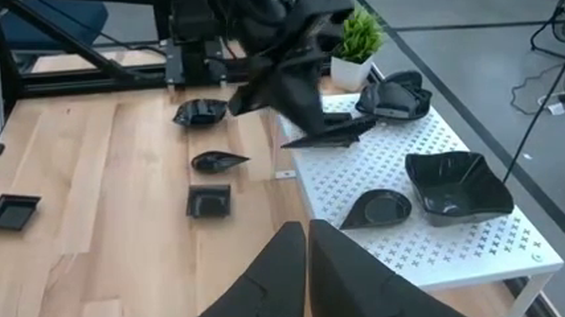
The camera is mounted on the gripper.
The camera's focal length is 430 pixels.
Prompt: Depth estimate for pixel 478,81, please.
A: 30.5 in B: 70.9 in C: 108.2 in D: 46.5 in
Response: C

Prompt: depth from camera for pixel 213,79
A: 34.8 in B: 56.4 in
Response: A

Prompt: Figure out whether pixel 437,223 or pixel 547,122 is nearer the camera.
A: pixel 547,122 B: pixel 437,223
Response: B

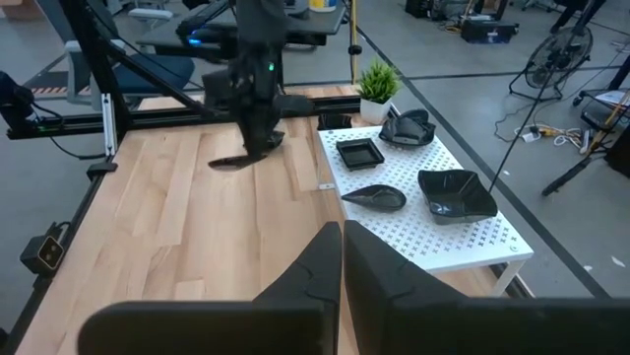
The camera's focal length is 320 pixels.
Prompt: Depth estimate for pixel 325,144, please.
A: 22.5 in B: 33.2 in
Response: A

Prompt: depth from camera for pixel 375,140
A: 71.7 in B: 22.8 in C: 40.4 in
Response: B

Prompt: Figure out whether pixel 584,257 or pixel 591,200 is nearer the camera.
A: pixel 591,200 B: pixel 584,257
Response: B

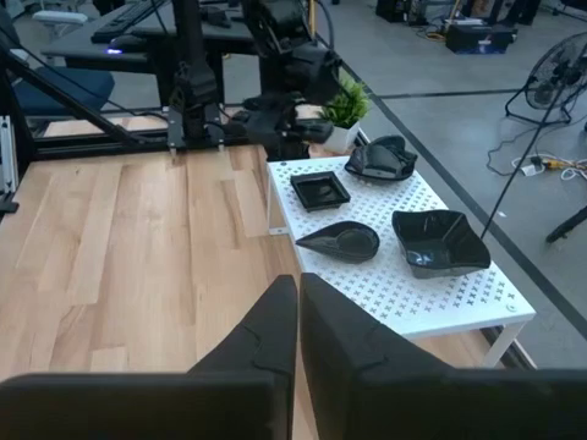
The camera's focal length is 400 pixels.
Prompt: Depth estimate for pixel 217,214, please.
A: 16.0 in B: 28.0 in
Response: B

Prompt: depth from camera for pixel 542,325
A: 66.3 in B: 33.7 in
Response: A

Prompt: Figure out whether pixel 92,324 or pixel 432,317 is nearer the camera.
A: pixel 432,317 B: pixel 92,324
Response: A

